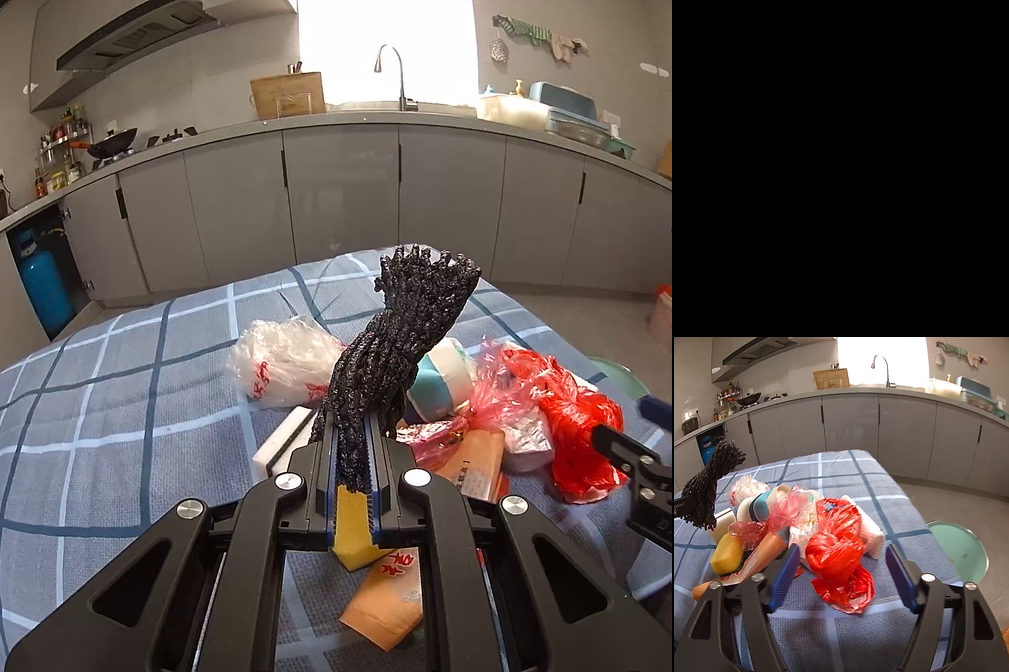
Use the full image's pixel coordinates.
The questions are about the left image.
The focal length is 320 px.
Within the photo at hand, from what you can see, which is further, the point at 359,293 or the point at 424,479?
the point at 359,293

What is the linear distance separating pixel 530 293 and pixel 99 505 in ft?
5.404

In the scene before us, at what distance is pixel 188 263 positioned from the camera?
1.346 metres

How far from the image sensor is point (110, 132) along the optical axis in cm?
114.9

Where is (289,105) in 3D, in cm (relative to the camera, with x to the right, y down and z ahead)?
(-23.5, -112.5, 125.6)

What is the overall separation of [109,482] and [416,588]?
10.41 inches

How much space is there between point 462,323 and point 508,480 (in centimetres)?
21.3

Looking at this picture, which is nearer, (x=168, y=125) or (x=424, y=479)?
(x=424, y=479)

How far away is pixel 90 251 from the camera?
1.298 metres

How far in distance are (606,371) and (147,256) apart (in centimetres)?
174.2

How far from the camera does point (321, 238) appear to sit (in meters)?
1.251

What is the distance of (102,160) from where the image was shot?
1191 millimetres

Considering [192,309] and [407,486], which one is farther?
[192,309]

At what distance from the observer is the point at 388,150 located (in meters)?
1.017

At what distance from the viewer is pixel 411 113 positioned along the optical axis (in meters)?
0.914

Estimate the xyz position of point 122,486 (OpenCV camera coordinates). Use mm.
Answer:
(-190, 132, 213)

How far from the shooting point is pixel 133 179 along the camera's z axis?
43.08 inches
